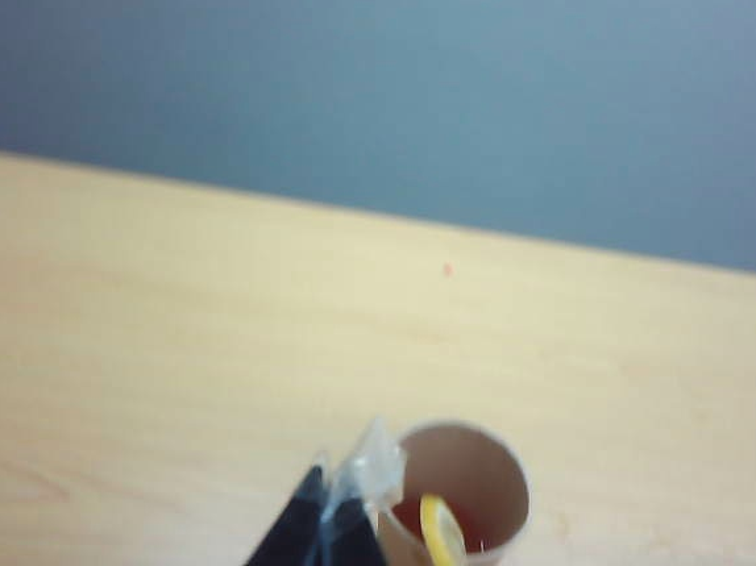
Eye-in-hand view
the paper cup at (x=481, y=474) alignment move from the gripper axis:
6 cm right, then 18 cm down
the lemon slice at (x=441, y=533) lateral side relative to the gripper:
right
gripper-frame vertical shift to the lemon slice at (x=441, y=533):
14 cm down
